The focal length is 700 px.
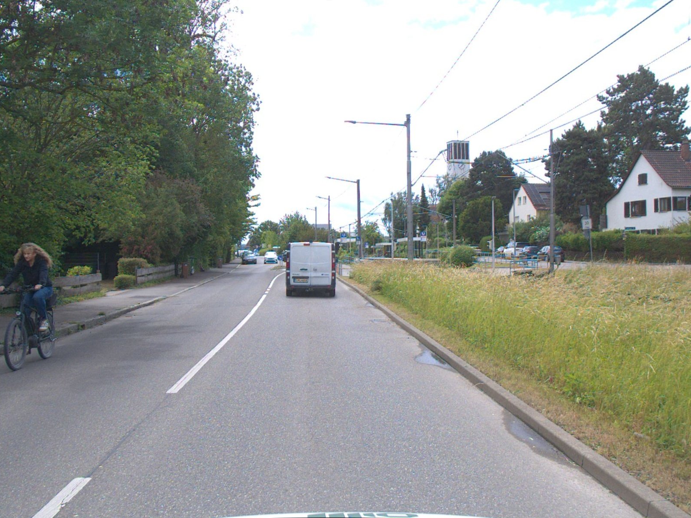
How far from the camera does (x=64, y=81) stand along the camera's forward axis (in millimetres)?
16899

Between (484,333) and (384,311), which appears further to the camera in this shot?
(384,311)

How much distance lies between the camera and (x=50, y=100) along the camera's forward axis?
797 inches

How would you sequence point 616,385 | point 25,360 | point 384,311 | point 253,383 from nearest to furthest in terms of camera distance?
point 616,385 < point 253,383 < point 25,360 < point 384,311

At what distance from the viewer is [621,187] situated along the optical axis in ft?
234

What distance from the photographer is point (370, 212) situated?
75.8 meters

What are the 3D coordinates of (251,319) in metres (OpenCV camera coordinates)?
(-2.21, 1.36, 16.38)

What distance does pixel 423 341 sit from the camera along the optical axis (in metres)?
12.6

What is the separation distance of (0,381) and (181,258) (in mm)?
36194

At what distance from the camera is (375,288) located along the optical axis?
2492 centimetres

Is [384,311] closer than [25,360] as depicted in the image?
No

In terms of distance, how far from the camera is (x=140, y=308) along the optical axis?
21.4 meters

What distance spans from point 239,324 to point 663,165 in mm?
61290

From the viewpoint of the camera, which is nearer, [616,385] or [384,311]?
[616,385]

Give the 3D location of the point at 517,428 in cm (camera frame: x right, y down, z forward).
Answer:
(157, 148, 644)

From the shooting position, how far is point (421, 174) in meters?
40.7

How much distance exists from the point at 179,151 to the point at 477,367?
36776 millimetres

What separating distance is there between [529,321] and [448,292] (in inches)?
324

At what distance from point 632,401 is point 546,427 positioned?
77 centimetres

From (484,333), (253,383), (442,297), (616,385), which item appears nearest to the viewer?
(616,385)

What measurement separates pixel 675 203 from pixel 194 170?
44107 mm

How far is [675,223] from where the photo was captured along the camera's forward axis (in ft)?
211

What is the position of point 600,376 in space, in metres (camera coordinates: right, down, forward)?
(2.54, 1.12, 7.03)
